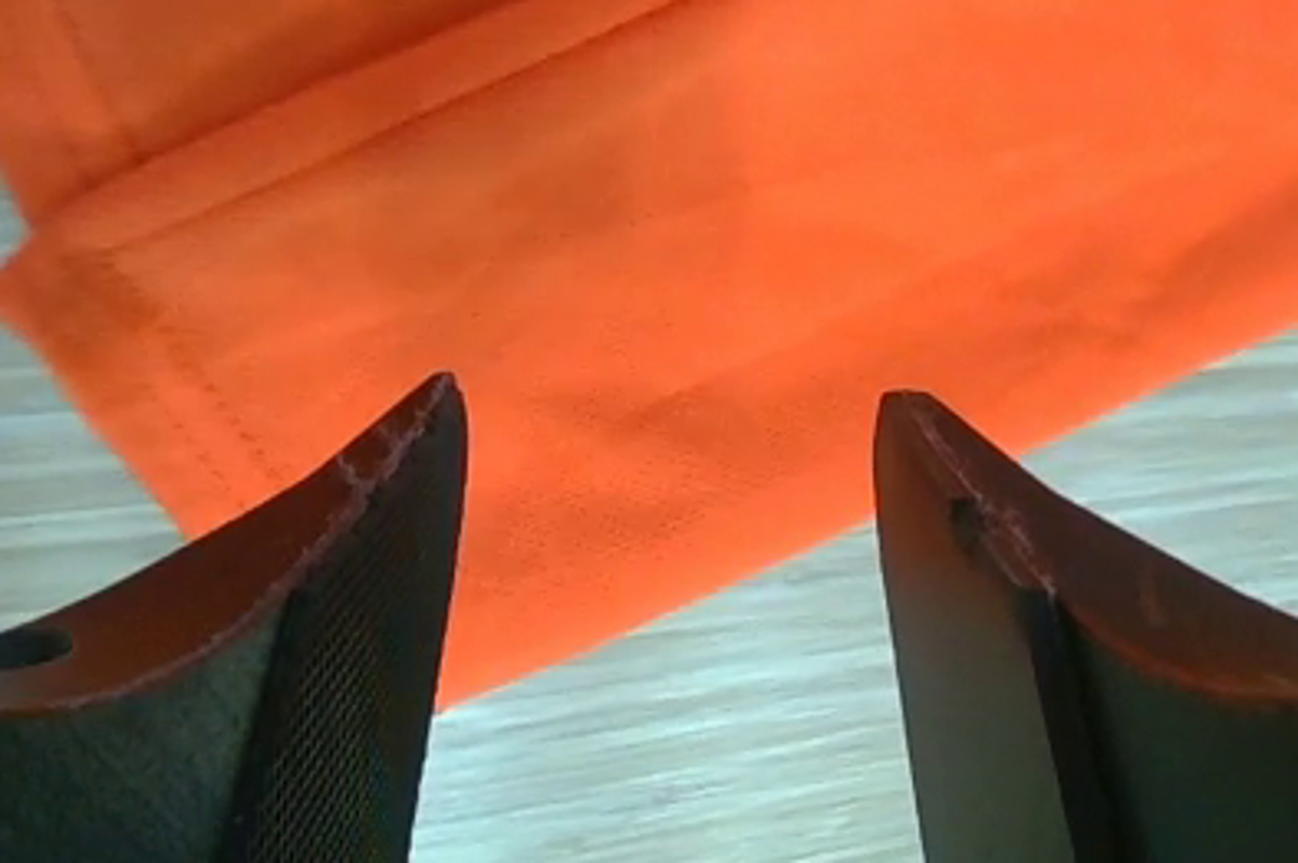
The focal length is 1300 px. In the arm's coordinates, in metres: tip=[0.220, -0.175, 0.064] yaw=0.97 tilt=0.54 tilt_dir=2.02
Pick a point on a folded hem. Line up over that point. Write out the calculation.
Folded hem: at (739, 80)
Going straight down, the gripper lands at: (588, 250)
Error right in the picture: about 0.024 m
Error up in the picture: about 0.024 m
Picture right, in the arm's axes = (cos(yaw), sin(yaw)) = (cos(0.97), sin(0.97)) = (0.565, 0.825)
Picture up, in the arm's axes = (-sin(yaw), cos(yaw)) = (-0.825, 0.565)
Move = error right * picture right + error up * picture up = 0.024 * (0.565, 0.825) + 0.024 * (-0.825, 0.565) = (-0.006, 0.033) m
Target = tip + move = (0.220, -0.175) + (-0.006, 0.033) = (0.214, -0.142) m
Length of the move = sqrt((-0.006)^2 + 0.033^2) = 0.034 m
Already lined up (within 0.02 m)? 0.034 >= 0.02, so no
